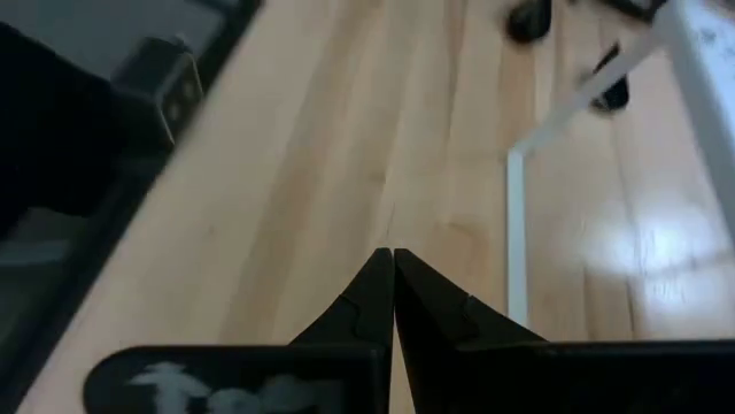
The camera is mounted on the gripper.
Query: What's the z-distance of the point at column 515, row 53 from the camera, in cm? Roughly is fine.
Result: Around 40 centimetres.
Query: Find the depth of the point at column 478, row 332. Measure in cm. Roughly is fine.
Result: Around 6 centimetres.
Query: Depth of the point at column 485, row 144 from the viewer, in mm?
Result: Around 329 millimetres.
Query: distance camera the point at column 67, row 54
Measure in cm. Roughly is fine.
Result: Around 25 centimetres.
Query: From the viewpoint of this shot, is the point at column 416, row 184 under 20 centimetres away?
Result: No.
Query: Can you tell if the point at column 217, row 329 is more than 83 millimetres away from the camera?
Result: Yes.
